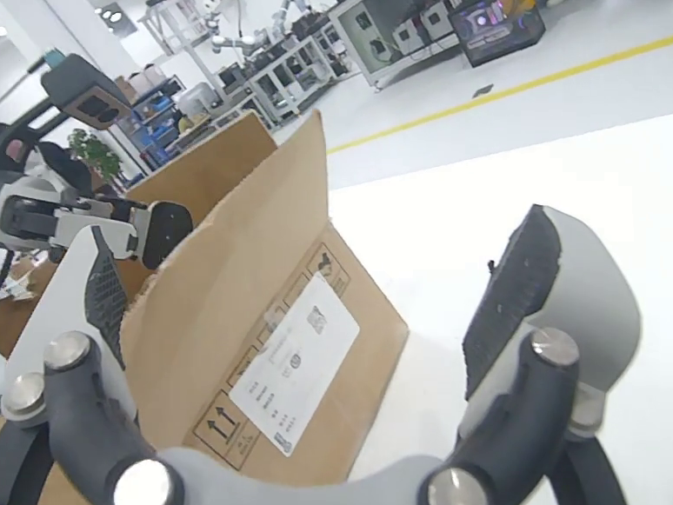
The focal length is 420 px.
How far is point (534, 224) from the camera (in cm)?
8.7
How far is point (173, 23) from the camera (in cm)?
628.1
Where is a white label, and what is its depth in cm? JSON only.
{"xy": [281, 388], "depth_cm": 31.1}
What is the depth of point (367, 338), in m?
0.382
